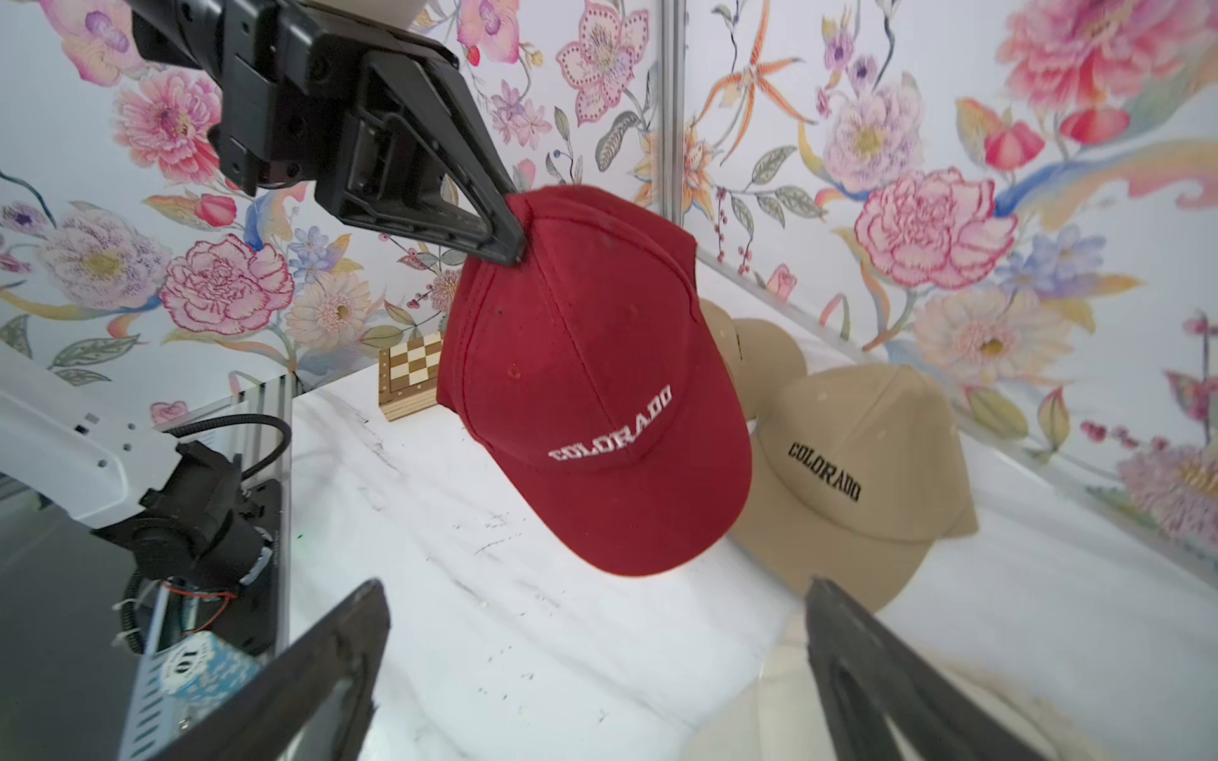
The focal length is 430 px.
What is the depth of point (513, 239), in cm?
17.2
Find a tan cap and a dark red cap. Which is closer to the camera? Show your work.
Tan cap: at (860, 477), depth ≈ 38.4 cm
Dark red cap: at (585, 382), depth ≈ 18.9 cm
Compare the depths: 18.9 < 38.4
Closer to the camera: dark red cap
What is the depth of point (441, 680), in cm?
36.2
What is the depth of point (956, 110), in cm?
41.9
